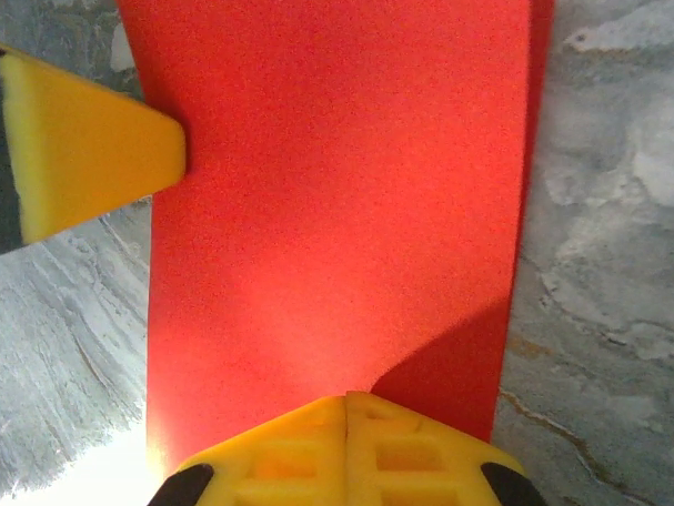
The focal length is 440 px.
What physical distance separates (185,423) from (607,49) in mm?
135

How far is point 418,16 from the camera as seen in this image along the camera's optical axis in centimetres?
7.3

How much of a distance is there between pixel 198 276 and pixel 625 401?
0.317 feet

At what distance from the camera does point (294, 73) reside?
0.089m

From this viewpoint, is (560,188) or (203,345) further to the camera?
(203,345)

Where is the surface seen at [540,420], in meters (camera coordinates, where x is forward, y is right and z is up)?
(0.073, 0.035, -0.029)

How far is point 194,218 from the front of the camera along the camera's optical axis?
113mm

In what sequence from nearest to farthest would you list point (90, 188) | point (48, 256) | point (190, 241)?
point (90, 188) → point (190, 241) → point (48, 256)

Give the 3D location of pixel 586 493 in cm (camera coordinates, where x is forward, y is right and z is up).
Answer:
(7.1, 4.1, -4.0)

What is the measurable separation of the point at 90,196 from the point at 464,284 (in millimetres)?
77

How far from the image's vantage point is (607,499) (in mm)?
69

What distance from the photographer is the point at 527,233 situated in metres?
0.070

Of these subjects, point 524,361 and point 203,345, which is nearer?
point 524,361

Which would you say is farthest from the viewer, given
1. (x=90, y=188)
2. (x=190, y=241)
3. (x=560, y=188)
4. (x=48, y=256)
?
(x=48, y=256)

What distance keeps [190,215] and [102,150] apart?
28mm

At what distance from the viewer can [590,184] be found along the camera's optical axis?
0.209ft

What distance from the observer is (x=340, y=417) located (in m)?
0.079

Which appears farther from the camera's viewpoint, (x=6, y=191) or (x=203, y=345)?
(x=203, y=345)

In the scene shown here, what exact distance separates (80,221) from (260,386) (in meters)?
0.056

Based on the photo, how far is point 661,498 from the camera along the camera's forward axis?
6.5cm

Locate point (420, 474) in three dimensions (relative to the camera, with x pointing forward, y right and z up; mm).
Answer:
(61, 12, -31)

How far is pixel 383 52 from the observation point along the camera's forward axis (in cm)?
7.8

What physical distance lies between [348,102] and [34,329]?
6.94 inches
